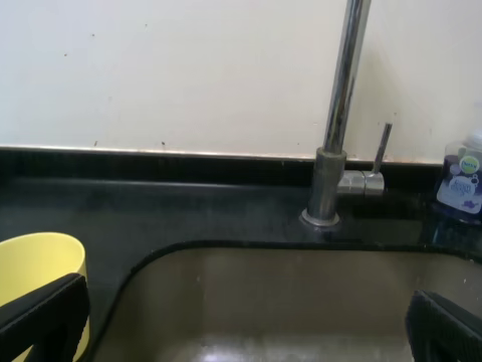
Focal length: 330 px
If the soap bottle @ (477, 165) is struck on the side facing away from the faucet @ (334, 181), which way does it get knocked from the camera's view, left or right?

left

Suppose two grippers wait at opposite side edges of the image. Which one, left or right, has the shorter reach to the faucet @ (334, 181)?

right

